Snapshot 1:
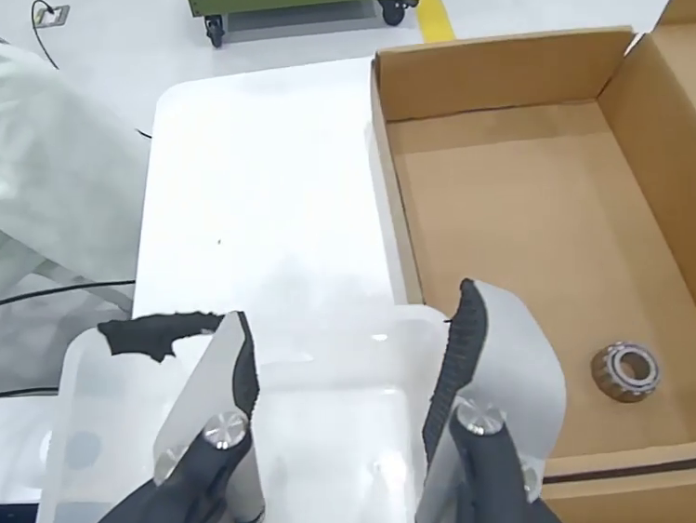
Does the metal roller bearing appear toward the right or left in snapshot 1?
Right.
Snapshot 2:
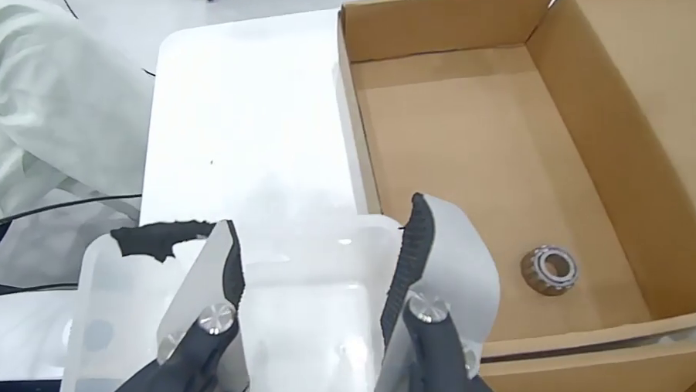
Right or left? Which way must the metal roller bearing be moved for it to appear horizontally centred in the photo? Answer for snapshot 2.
Left.
